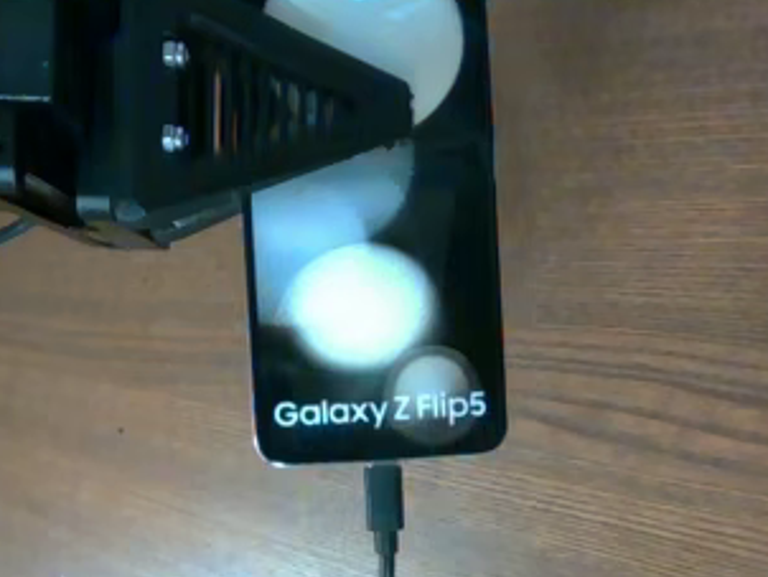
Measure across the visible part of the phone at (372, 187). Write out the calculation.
Real span ~ 6.6 cm
Edges: (254, 194), (493, 181)
Span in pixels = sqrt((493 - 254)**2 + (194 - 181)**2) = 239 px
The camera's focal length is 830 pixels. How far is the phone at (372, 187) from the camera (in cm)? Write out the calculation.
Depth = focal length * real span / span in pixels = 830 * 6.6 / 239 = 22.9 cm
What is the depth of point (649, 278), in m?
0.273
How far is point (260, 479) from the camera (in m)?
0.382
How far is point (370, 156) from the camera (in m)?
0.227
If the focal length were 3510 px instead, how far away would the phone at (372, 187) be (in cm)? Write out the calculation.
Depth = focal length * real span / span in pixels = 3510 * 6.6 / 239 = 96.9 cm
